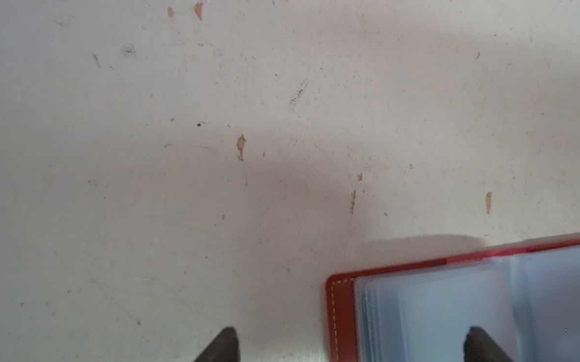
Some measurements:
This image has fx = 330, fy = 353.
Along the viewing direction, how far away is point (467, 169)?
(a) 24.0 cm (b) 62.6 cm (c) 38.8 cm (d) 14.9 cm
d
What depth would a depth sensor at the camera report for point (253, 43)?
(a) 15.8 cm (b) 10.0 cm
a
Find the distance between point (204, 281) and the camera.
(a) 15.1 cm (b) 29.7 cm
a
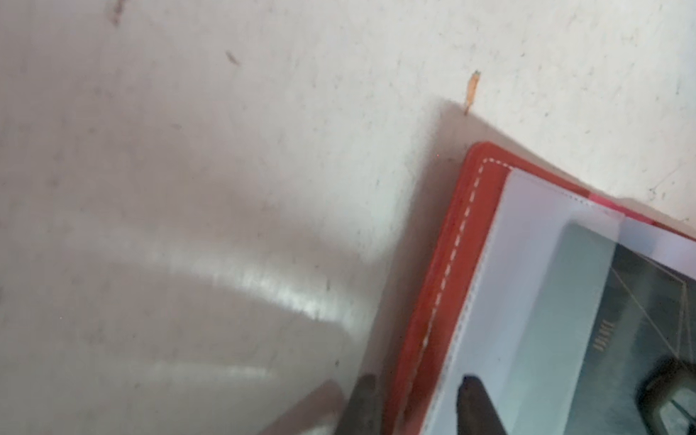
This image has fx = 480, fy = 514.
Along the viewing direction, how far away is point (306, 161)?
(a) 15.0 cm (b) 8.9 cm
b
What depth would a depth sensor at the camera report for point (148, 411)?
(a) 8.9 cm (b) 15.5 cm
a
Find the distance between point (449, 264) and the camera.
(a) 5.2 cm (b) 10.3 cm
b
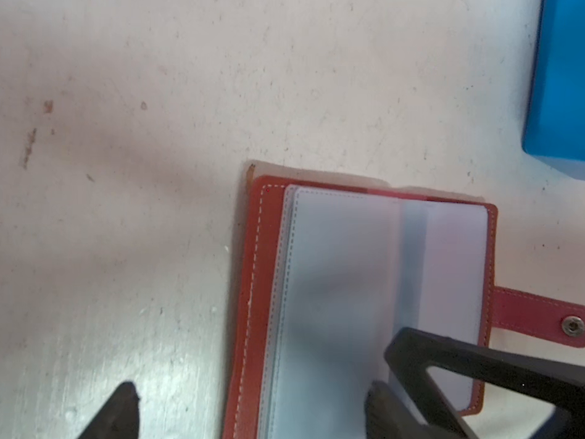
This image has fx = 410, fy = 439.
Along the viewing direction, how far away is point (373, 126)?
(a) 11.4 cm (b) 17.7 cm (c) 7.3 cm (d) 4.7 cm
b
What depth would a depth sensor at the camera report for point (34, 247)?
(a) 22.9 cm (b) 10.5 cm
b
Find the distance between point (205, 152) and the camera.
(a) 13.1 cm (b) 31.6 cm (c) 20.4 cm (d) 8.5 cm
a
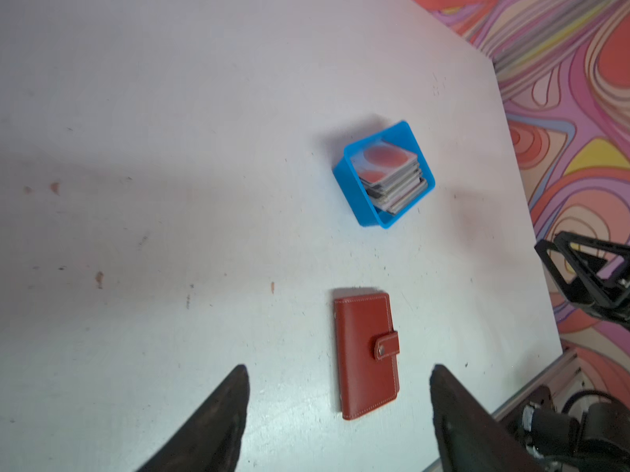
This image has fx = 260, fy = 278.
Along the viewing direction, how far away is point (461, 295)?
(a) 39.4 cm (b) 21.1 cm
a
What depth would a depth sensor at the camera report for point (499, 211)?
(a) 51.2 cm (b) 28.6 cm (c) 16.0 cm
a
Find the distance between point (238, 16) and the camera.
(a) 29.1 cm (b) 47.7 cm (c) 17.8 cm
a
